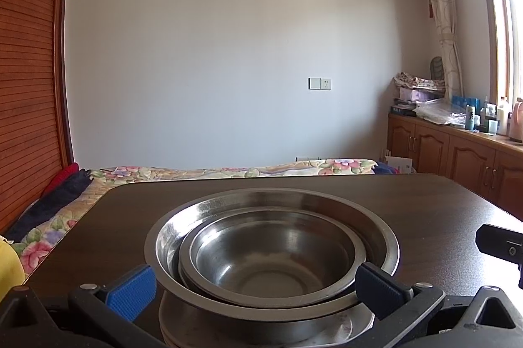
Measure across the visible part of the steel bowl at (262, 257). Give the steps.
Physical size ≈ 12.5 cm
Edges: (179, 258), (365, 258)
Apparent size = 365 - 179 = 186 px
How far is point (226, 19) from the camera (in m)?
1.91
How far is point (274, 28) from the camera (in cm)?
196.9
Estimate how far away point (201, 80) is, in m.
2.04
